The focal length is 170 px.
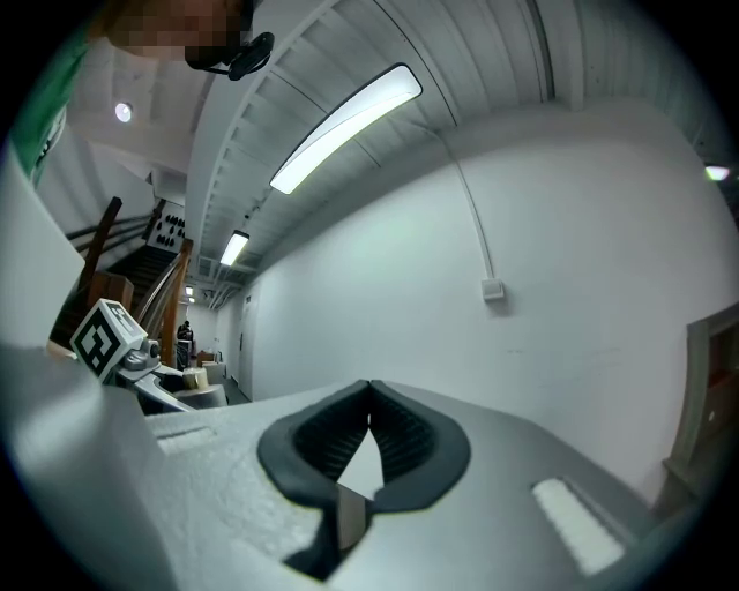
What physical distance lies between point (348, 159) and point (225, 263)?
8.511 feet

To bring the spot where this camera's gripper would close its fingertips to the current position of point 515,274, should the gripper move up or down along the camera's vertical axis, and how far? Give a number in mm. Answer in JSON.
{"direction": "up", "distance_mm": 143}

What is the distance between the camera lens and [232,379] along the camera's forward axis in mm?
3202

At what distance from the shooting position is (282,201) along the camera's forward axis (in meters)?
1.729

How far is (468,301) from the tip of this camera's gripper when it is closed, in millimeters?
795

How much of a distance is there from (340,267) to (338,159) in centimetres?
97.1

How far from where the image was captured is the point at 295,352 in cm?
158.2

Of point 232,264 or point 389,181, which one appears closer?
point 389,181

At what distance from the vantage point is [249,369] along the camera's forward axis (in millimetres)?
2409

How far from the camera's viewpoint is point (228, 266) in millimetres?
2749

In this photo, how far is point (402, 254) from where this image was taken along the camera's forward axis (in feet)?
3.407

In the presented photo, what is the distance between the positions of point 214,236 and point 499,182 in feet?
11.586

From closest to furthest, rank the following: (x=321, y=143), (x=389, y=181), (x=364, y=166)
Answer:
(x=321, y=143), (x=389, y=181), (x=364, y=166)

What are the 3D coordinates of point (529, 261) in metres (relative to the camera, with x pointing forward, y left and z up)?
(0.601, -0.701, 0.146)

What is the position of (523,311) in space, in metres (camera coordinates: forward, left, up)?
(0.589, -0.643, -0.069)

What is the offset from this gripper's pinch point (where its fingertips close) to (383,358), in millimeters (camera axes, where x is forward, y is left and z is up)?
(864, -86, -317)

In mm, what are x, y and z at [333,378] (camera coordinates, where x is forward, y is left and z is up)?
(1191, 272, -613)

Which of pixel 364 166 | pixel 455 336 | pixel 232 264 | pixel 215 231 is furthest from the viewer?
pixel 232 264

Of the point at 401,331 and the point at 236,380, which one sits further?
the point at 236,380

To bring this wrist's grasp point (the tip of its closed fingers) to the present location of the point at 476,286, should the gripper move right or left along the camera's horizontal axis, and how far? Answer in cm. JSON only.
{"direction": "right", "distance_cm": 50.3}

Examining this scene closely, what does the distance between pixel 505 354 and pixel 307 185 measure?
81.09 inches

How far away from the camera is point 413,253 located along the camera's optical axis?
990 mm

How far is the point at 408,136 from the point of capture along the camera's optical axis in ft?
3.553

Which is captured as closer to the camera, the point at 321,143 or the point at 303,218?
the point at 321,143

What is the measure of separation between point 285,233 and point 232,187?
1.010 meters

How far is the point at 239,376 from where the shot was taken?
110.61 inches

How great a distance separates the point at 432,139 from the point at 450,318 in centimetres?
137.5
